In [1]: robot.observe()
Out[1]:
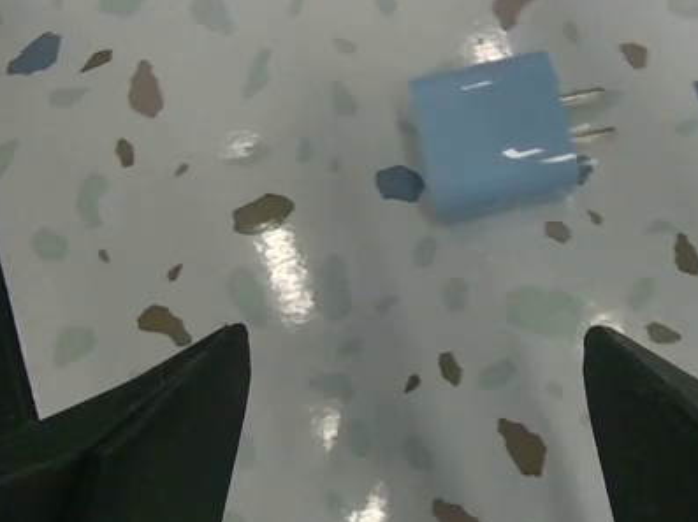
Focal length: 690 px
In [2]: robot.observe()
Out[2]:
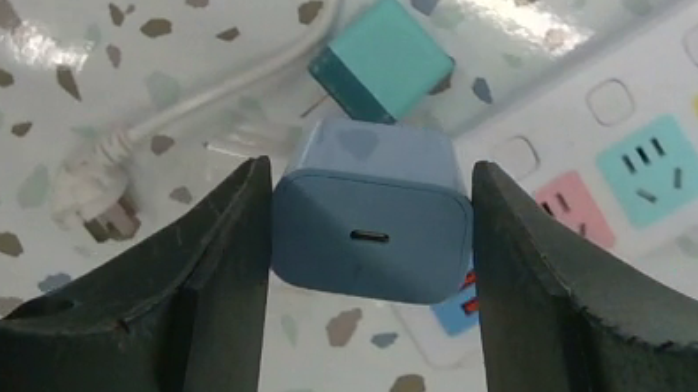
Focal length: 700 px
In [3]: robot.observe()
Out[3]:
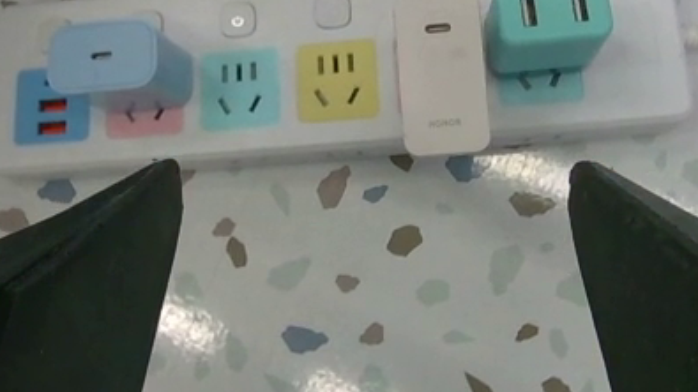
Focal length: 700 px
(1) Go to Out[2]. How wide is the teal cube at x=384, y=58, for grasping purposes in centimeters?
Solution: 4.4
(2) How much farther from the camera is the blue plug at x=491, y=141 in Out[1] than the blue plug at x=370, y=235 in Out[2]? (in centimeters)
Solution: 5.0
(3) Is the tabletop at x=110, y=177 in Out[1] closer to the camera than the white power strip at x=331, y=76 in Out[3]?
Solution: Yes.
